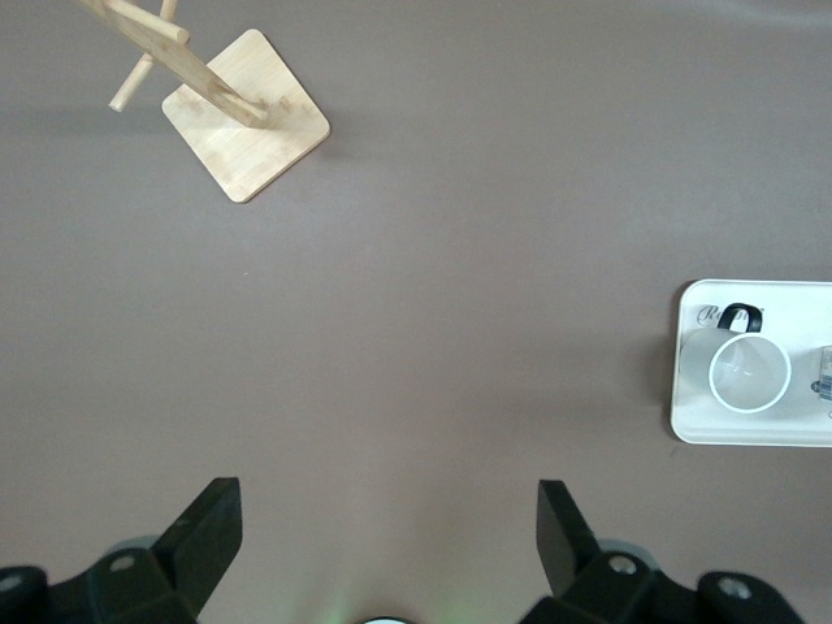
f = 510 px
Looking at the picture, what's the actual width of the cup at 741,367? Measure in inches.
3.7
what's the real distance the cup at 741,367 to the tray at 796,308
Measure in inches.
4.1
